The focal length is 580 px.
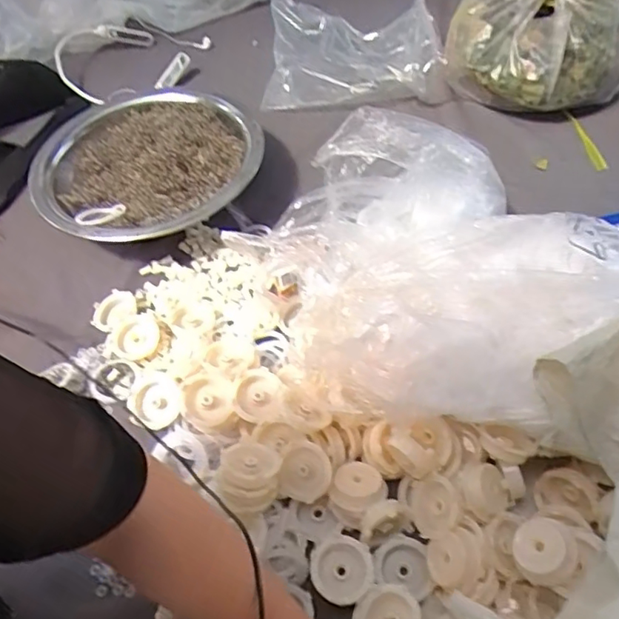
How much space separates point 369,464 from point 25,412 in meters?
0.344

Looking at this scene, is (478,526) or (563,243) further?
(563,243)

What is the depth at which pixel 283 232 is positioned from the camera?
0.639 meters

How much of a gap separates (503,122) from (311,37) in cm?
35.5

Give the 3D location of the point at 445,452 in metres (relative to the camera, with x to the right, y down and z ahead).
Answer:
(0.128, 0.134, 0.540)

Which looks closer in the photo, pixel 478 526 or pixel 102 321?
pixel 478 526

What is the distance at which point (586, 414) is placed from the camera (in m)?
0.482

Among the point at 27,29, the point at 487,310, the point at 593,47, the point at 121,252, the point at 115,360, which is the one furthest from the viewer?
the point at 27,29

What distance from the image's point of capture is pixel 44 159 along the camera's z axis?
77.8 cm

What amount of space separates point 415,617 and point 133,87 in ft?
3.144

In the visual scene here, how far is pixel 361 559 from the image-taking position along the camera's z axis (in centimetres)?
51.3

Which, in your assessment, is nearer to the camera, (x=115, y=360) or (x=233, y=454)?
(x=233, y=454)

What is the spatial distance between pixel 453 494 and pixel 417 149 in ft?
1.294

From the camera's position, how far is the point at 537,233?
1.892 ft

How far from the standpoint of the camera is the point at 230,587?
0.402m

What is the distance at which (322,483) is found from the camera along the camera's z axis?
1.765 feet

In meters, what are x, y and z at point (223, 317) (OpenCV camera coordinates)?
(-0.103, 0.009, 0.693)

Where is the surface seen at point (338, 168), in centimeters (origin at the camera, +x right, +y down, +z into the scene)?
(3.7, -17.7, 72.1)

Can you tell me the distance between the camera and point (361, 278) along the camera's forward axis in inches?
23.09

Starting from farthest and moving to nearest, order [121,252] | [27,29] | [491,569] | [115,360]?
[27,29]
[121,252]
[115,360]
[491,569]

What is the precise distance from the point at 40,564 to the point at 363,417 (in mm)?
326

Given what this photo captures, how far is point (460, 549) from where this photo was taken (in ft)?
1.636

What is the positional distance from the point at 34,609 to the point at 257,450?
0.235 meters
